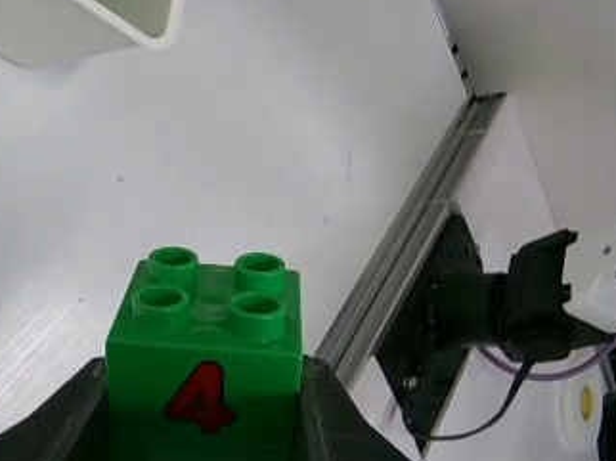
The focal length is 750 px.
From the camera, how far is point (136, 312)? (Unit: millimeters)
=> 121 millimeters
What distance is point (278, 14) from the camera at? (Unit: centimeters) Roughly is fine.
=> 54 centimeters
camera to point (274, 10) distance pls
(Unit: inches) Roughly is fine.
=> 21 inches
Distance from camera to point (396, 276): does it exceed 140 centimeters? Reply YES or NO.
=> NO
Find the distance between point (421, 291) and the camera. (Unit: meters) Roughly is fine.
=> 0.65 meters
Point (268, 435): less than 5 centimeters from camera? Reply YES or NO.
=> NO
